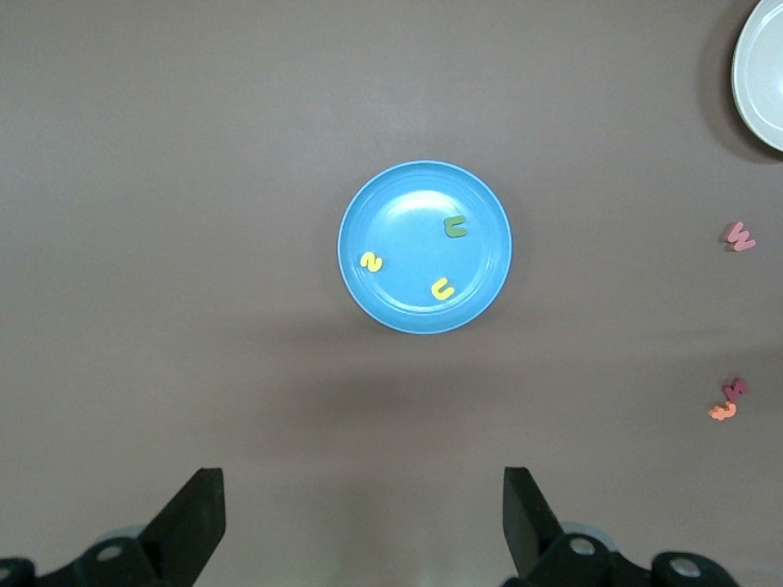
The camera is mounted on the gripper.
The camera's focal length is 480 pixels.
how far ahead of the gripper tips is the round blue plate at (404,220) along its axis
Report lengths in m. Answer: Close to 0.400 m.
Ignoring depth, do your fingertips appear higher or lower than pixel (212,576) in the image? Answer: The fingertips are higher in the image.
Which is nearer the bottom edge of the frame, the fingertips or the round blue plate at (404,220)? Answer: The fingertips are closer to the bottom edge than the round blue plate at (404,220).
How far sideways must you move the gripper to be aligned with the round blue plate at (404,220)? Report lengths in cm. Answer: For the round blue plate at (404,220): 2.0 cm right.
